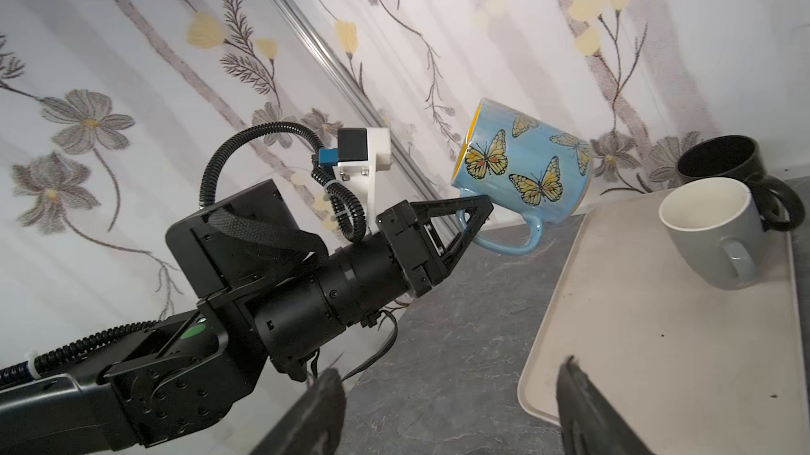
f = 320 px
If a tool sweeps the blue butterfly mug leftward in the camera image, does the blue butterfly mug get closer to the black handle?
no

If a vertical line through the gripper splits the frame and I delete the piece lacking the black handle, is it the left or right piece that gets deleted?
left

